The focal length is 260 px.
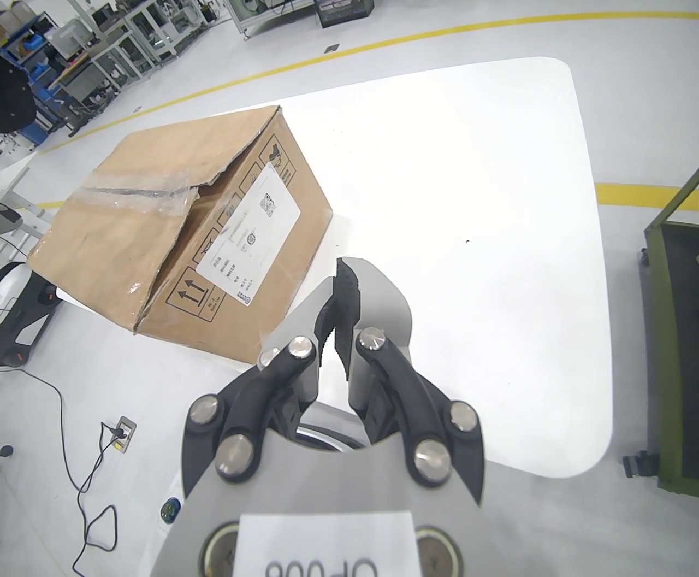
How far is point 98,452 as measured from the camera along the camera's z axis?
41.45 inches

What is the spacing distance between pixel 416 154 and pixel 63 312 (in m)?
2.334

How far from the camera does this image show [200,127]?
0.298m

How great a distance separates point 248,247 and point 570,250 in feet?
1.078

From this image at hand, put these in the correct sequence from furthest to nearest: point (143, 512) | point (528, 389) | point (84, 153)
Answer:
point (84, 153) > point (143, 512) > point (528, 389)

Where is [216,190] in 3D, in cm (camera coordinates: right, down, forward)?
(-10.8, -7.6, 23.0)

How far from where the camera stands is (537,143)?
0.323 meters

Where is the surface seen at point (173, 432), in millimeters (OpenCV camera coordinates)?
(-643, 608, 990)

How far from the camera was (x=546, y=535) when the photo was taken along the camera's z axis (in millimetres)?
534

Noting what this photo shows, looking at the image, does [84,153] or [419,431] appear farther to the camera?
[84,153]

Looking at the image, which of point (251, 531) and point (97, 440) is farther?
point (97, 440)

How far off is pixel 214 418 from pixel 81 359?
1936 millimetres

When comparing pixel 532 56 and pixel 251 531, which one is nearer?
pixel 251 531

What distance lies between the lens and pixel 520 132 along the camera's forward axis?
0.341 metres

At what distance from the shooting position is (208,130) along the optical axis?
0.938 feet

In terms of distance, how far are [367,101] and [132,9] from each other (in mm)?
5442

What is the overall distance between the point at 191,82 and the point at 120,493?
3.822 meters

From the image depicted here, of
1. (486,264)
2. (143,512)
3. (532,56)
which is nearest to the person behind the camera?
(486,264)

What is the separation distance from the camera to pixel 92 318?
1.498m

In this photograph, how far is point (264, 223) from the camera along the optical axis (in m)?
0.270

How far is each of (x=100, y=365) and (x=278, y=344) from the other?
1756mm

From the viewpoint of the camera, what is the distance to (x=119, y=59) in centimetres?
377.2

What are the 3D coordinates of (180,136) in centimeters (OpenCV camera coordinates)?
(-18.8, -16.8, 30.5)
